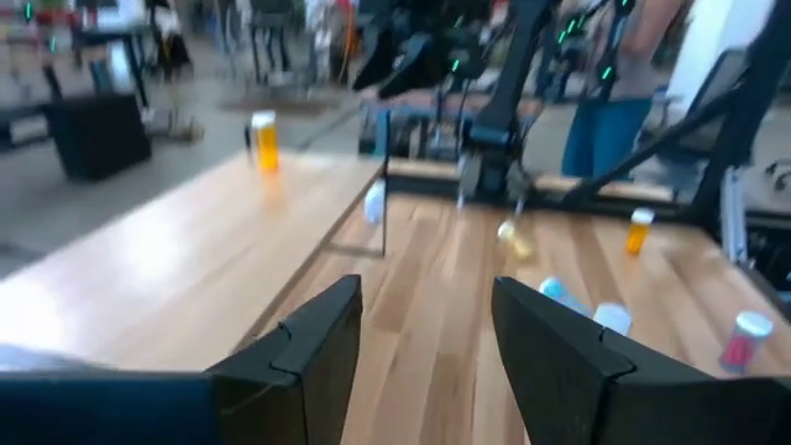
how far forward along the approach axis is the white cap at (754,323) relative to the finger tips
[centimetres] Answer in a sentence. The white cap at (754,323) lies ahead of the gripper tips, along the gripper axis, by 23.6 centimeters.
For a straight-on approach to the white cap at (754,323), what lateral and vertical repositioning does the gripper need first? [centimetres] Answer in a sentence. You point straight at the white cap at (754,323) after moving 33.7 centimeters right and 16.6 centimeters down.
